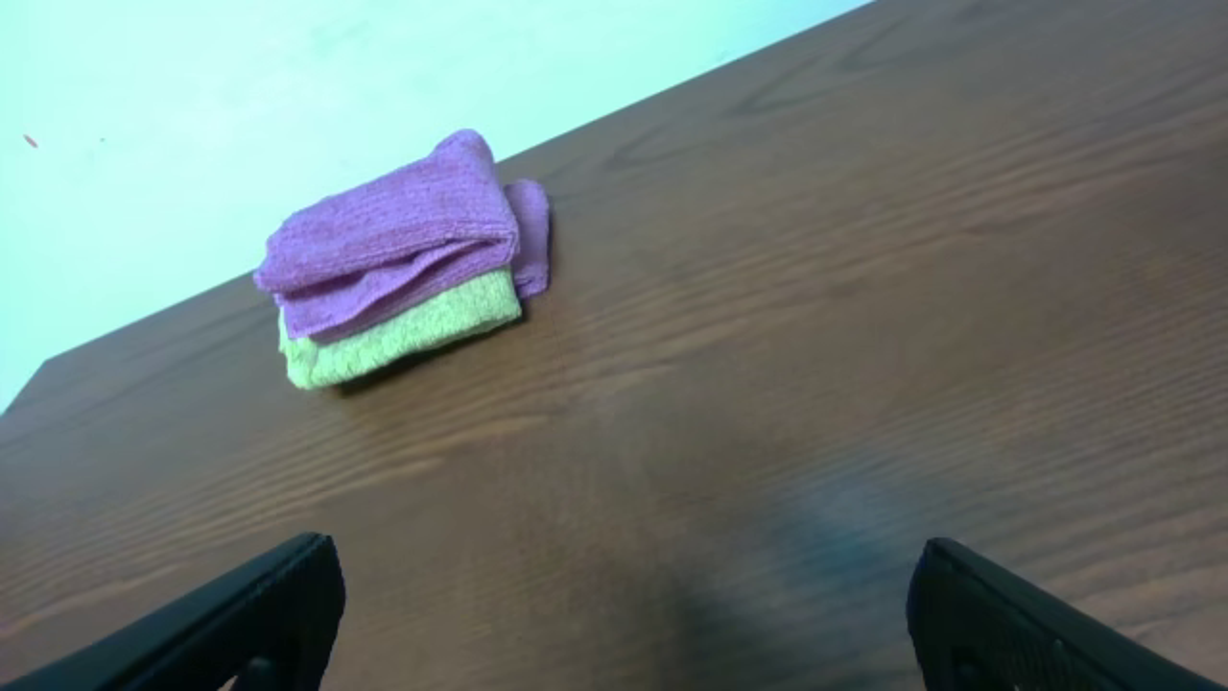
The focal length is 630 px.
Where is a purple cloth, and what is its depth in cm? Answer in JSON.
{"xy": [403, 237], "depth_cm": 35.3}
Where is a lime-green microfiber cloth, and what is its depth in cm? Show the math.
Location: (474, 306)
Edge pixels: (286, 356), (518, 303)
Size in the image = sqrt((518 - 286)^2 + (356 - 303)^2) = 238 px
Actual size ≈ 14.1 cm
Depth = focal length * actual size / size in the image = 630 * 14.1 / 238 = 37.3 cm
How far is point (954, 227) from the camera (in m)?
0.33
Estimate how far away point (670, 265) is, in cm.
38.9
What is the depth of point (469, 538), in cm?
29.1
